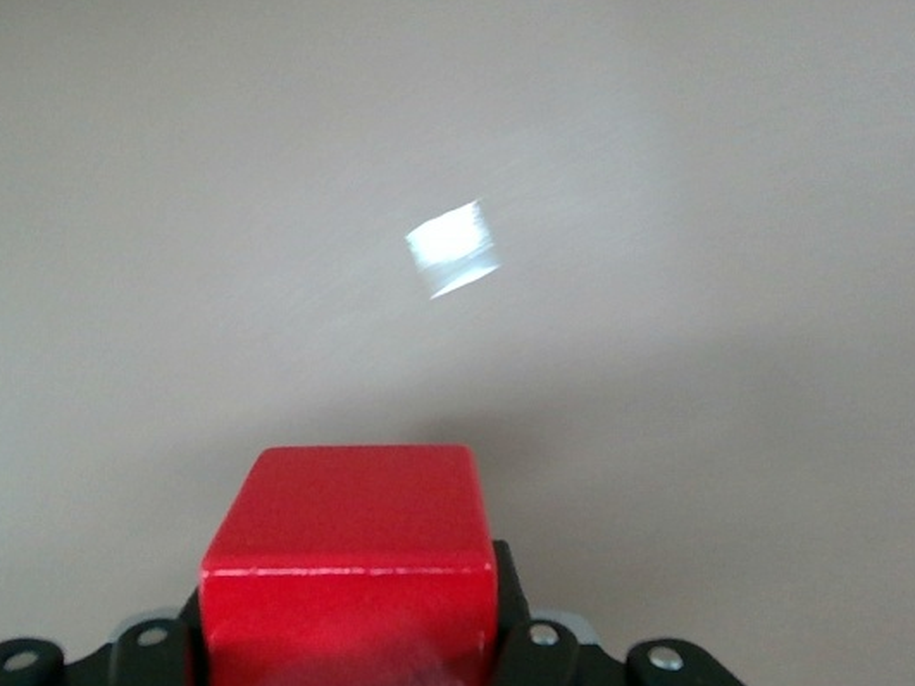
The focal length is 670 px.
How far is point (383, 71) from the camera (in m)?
0.283
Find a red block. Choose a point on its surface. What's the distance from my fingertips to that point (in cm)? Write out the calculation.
Where the fingertips would meet: pixel (364, 575), depth: about 16.4 cm
Red block: pixel (350, 583), depth: about 10.8 cm
Forward = object depth - fingertip depth = 10.8 - 16.4 = -5.6 cm
Right of the fingertips: about 0.1 cm
Down from the fingertips: about -2.0 cm
Distance = sqrt(forward^2 + right^2 + down^2) = sqrt((-5.6)^2 + 0.1^2 + (-2.0)^2) = 5.9 cm
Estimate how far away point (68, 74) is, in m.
0.289
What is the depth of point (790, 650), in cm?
27.4
